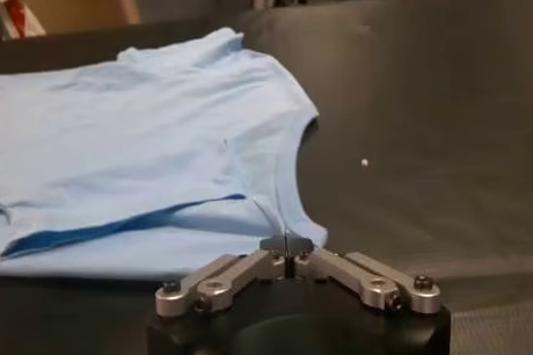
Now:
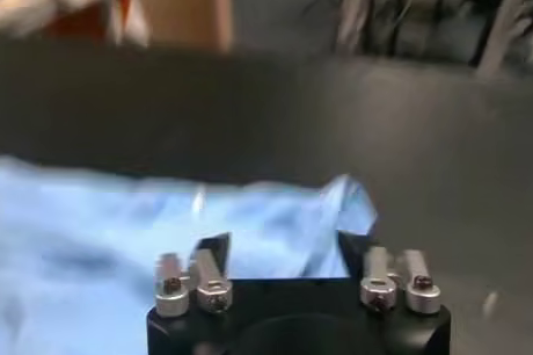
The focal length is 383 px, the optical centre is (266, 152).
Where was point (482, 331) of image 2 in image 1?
[359, 185]
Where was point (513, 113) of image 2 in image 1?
[384, 23]
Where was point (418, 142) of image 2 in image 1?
[302, 62]
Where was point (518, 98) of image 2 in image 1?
[388, 11]
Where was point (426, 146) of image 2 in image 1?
[309, 64]
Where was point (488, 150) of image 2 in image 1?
[362, 55]
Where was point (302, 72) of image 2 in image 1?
[194, 30]
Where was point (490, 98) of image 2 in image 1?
[364, 16]
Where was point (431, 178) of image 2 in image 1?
[314, 86]
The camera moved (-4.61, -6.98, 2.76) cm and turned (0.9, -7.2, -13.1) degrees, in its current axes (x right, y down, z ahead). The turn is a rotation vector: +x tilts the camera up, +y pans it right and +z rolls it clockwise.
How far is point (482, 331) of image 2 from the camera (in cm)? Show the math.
In image 1: (359, 185)
Lens distortion: small
Corrected for the turn = (359, 185) rotated by (-0.9, 7.2, 13.1) degrees = (400, 219)
Parallax in y = 219 - 331 = -112 px
Pixels from centre = 219 - 152 = 67 px
Depth = (focal length * move down - pixels from centre * move ahead) / parallax = (383 * (-6.98) - 67 * 2.76) / (-112) = (-2673.34 - 184.92) / (-112) = -2858.26 / (-112) = 25.5 cm
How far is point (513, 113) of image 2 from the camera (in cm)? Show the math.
In image 1: (384, 23)
Lens distortion: small
Corrected for the turn = (384, 23) rotated by (-0.9, 7.2, 13.1) degrees = (465, 60)
Parallax in y = 60 - 113 = -53 px
Pixels from centre = 60 - 152 = -92 px
Depth = (focal length * move down - pixels from centre * move ahead) / parallax = (383 * (-6.98) - (-92) * 2.76) / (-53) = (-2673.34 - (-253.92)) / (-53) = -2419.42 / (-53) = 45.6 cm
